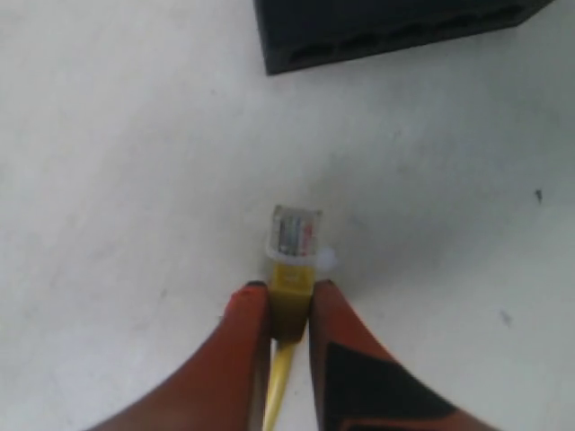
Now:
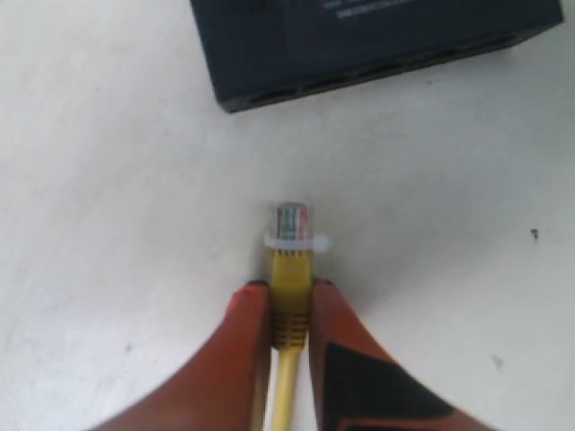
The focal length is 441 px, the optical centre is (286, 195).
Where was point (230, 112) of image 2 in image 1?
[271, 74]
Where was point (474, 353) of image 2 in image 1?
[488, 303]
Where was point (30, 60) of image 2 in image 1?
[99, 22]
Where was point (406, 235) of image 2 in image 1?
[425, 190]
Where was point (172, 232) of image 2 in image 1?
[214, 178]
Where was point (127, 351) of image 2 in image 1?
[166, 287]
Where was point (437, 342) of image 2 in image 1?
[454, 291]
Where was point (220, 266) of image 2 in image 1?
[255, 211]
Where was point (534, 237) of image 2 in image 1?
[537, 198]
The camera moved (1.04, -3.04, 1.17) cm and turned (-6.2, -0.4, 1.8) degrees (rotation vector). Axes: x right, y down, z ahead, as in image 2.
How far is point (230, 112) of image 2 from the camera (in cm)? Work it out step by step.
Same point in image 1: (271, 74)
Lens distortion: small
Corrected for the turn = (271, 74) rotated by (6.2, 0.4, -1.8) degrees = (269, 21)
Parallax in y = 21 − 112 = -91 px
Pixels from centre = 21 − 195 = -174 px
Depth = (focal length × move down − pixels from centre × move ahead) / parallax = (441 × (-3.04) − (-174) × 1.17) / (-91) = (-1340.64 − (-203.58)) / (-91) = -1137.06 / (-91) = 12.5 cm
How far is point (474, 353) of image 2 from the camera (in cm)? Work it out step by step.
Same point in image 1: (488, 303)
Lens distortion: small
Corrected for the turn = (488, 303) rotated by (6.2, 0.4, -1.8) degrees = (490, 248)
Parallax in y = 248 − 353 = -105 px
Pixels from centre = 248 − 195 = 53 px
Depth = (focal length × move down − pixels from centre × move ahead) / parallax = (441 × (-3.04) − 53 × 1.17) / (-105) = (-1340.64 − 62.01) / (-105) = -1402.65 / (-105) = 13.4 cm
